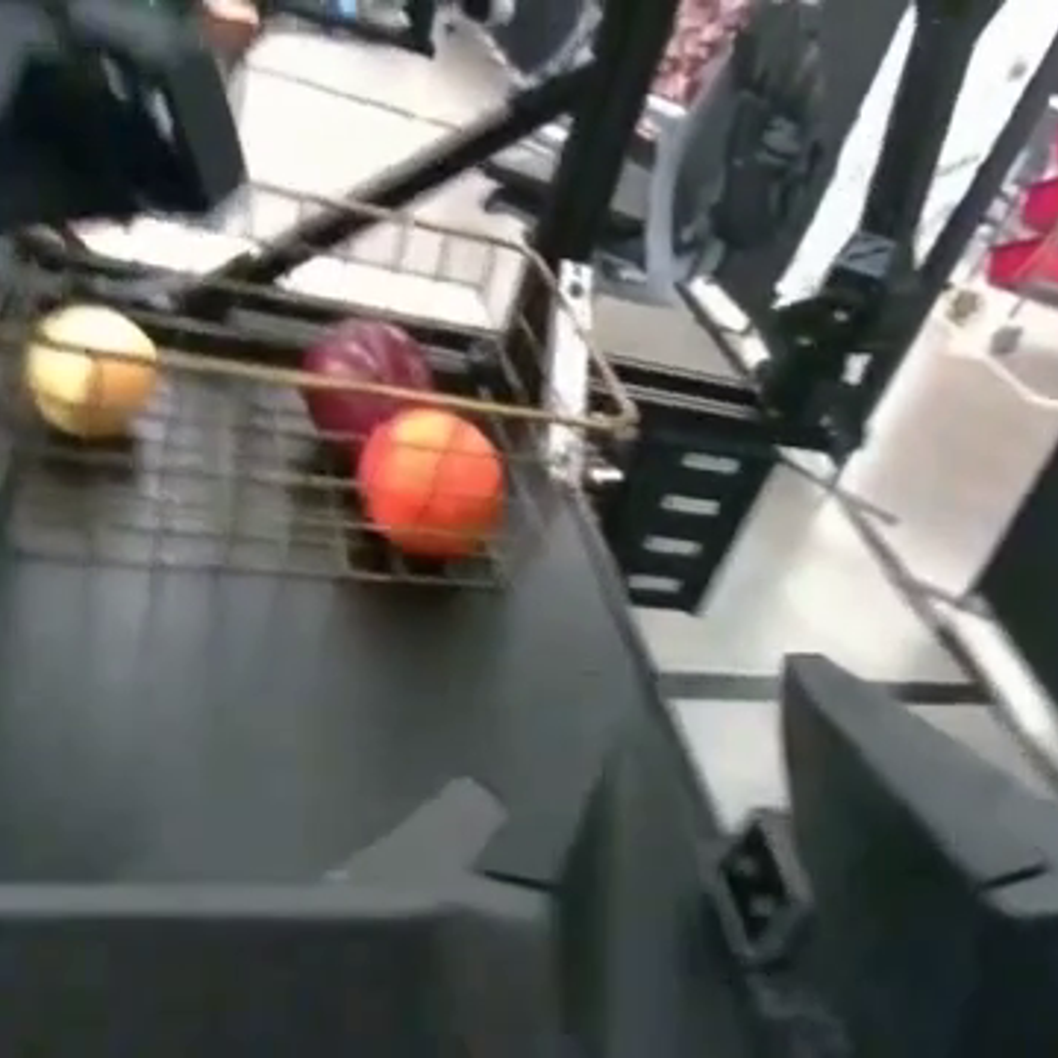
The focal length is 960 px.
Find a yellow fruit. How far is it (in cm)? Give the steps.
Pixel: (92, 386)
Edge pixels: (91, 307), (91, 439)
Apparent size = 439 - 307 = 132 px
Physical size ≈ 6.9 cm
Depth = focal length × physical size / apparent size = 960 × 6.9 / 132 = 50.2 cm
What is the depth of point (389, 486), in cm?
47.4
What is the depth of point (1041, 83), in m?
2.346
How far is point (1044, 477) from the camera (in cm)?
249.4
